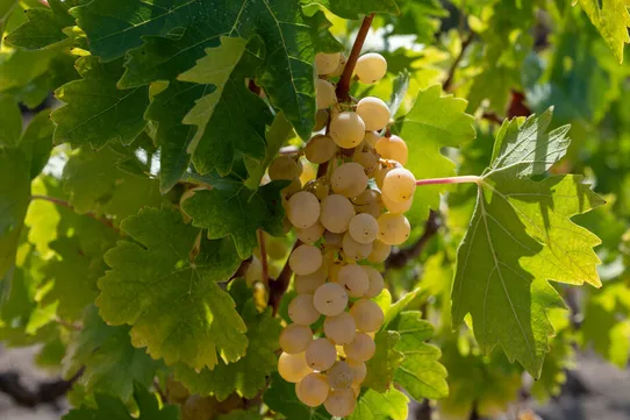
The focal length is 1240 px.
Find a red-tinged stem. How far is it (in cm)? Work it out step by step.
Location: (353, 59)
Edge pixels: (339, 100), (370, 14)
Size in the image = √((370 − 339)² + (100 − 14)²) = 91 px
Actual size ≈ 4.5 cm
Distance = focal length × actual size ÷ size in the image = 1240 × 4.5 ÷ 91 = 61.3 cm
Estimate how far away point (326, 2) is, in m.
0.558
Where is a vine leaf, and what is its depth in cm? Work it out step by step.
Location: (522, 243)
Edge pixels: (508, 355), (545, 113)
Size in the image = √((545 − 508)² + (355 − 113)²) = 245 px
Actual size ≈ 12.3 cm
Distance = focal length × actual size ÷ size in the image = 1240 × 12.3 ÷ 245 = 62.3 cm
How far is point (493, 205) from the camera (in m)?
0.638
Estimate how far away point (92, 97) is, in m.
0.571
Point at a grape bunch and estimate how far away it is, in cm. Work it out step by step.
Location: (342, 235)
Edge pixels: (324, 406), (359, 57)
Size in the image = √((359 − 324)² + (406 − 57)²) = 351 px
Actual size ≈ 17.2 cm
Distance = focal length × actual size ÷ size in the image = 1240 × 17.2 ÷ 351 = 60.8 cm
